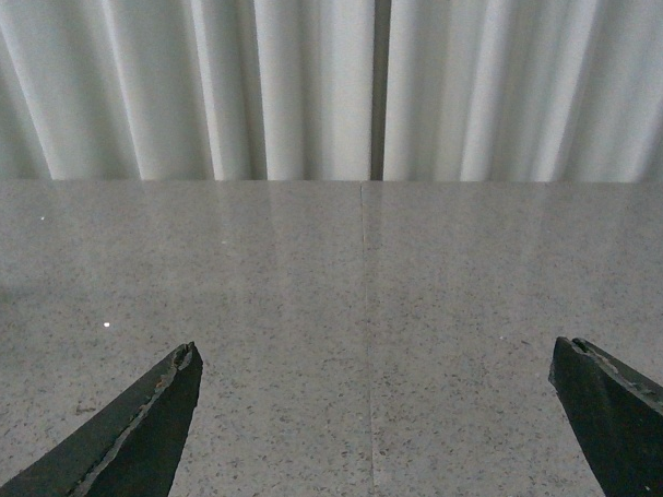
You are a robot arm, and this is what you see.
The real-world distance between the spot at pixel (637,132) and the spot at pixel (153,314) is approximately 68.8cm.
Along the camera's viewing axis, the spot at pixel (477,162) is 65.0cm out.
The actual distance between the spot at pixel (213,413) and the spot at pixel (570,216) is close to 48.7cm.
